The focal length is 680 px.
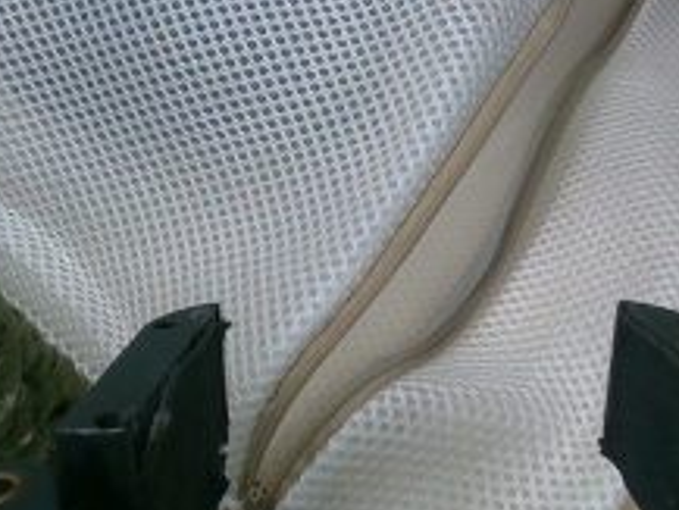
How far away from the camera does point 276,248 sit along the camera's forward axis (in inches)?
7.53

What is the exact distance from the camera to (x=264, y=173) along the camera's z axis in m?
0.201

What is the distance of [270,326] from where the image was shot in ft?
0.583

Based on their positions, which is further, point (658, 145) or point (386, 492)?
point (658, 145)

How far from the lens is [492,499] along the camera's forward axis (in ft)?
0.553

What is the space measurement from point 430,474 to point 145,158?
0.417ft

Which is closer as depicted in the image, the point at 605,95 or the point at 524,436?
the point at 524,436

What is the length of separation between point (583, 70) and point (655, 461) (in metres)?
0.198

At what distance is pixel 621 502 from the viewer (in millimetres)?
167

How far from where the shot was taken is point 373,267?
0.575 ft

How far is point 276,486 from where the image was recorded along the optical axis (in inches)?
6.77

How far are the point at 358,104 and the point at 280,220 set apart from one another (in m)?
0.039

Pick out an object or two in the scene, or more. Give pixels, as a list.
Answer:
- beige zipper [417, 223]

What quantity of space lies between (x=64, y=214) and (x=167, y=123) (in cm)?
4.5

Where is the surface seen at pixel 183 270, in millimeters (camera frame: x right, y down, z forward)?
(-46, 5, 202)

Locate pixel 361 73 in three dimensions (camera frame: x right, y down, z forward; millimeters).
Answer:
(6, -51, 194)

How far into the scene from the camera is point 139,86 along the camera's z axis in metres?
0.215

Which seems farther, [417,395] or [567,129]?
[567,129]
